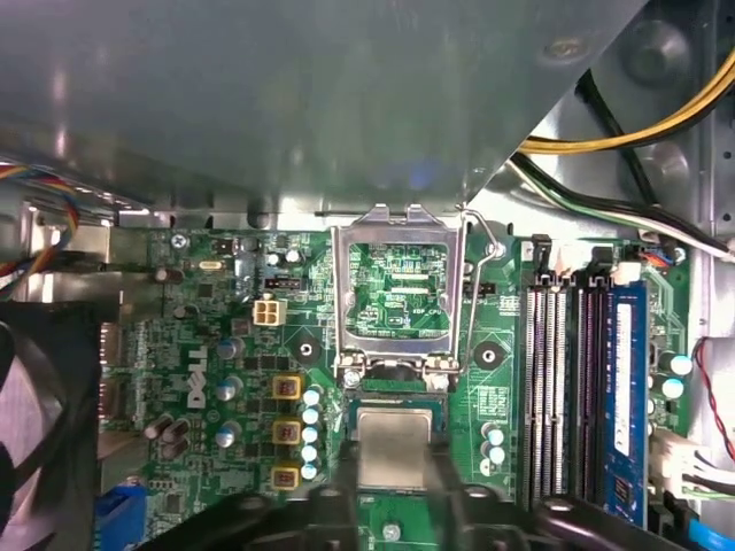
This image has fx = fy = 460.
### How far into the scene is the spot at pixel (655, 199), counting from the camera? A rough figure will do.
19 centimetres.

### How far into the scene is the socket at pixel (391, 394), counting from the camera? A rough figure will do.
18 centimetres.

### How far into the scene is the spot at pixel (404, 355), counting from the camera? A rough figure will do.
18 centimetres.

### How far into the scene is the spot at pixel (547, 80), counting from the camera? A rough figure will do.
7 centimetres.

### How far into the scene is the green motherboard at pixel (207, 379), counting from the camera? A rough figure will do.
19 centimetres.

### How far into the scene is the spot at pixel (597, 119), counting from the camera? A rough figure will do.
20 centimetres.

